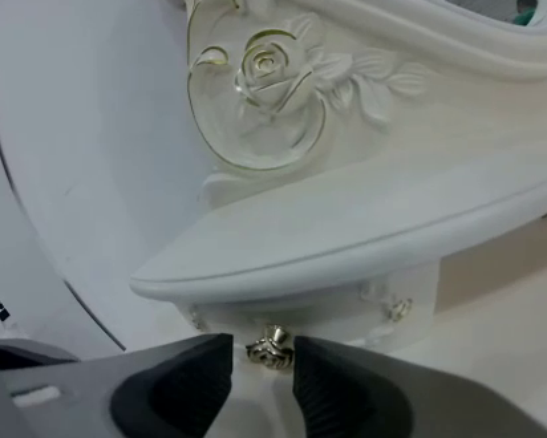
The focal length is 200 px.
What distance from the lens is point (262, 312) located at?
0.108 meters

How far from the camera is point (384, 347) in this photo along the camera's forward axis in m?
0.093

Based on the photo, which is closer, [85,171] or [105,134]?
[105,134]

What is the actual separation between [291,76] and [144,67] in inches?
8.51

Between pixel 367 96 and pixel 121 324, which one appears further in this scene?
pixel 121 324

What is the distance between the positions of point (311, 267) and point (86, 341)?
1148 mm

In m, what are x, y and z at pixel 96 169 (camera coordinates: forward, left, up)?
(0.282, 0.315, 0.097)

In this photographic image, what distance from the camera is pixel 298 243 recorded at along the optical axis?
74 millimetres

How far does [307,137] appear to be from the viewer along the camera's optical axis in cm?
16.8

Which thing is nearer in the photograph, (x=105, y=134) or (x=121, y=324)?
(x=105, y=134)

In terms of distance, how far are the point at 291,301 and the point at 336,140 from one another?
0.461 ft

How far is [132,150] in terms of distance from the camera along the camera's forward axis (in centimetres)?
25.5

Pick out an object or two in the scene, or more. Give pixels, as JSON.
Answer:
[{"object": "drawer knob", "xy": [268, 347]}]

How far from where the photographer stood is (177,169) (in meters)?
0.254

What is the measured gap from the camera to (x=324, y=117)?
0.157m

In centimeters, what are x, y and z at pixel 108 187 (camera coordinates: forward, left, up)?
(29.3, 29.3, 6.2)

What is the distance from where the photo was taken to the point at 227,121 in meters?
0.180

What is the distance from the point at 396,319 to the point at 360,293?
0.093 ft
